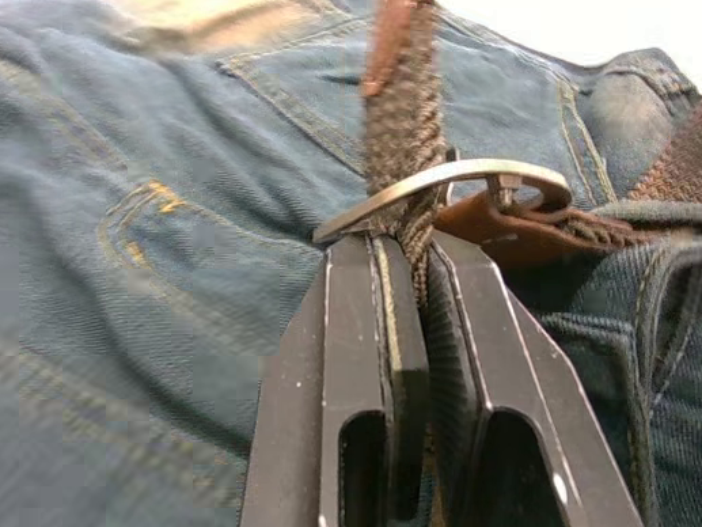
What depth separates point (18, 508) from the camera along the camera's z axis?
132 mm

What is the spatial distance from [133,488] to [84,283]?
70 mm

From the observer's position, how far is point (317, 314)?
0.070 meters

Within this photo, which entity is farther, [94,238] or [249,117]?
[249,117]

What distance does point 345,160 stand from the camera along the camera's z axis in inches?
9.29

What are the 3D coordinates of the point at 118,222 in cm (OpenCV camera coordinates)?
(-8.3, -1.5, 19.2)

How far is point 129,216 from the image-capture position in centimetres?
19.5

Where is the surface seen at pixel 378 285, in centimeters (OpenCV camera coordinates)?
(0.4, 0.3, 7.3)

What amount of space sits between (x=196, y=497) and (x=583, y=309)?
104 mm

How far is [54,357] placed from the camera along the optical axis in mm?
161

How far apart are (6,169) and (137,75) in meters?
0.084

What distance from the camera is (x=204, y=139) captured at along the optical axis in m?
0.233

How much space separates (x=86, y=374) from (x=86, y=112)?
126mm

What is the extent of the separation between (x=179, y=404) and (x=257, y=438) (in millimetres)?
103

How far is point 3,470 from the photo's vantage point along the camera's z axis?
0.138 m

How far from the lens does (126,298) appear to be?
0.565 ft

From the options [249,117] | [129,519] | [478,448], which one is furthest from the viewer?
[249,117]

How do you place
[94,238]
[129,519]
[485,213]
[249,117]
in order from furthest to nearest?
[249,117], [94,238], [129,519], [485,213]

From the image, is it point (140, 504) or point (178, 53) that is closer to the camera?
point (140, 504)

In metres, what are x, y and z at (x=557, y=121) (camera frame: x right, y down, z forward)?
(0.106, -0.073, 0.268)

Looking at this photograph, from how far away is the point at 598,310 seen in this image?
0.103 m

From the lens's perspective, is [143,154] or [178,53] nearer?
[143,154]

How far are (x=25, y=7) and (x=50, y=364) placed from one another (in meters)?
0.205
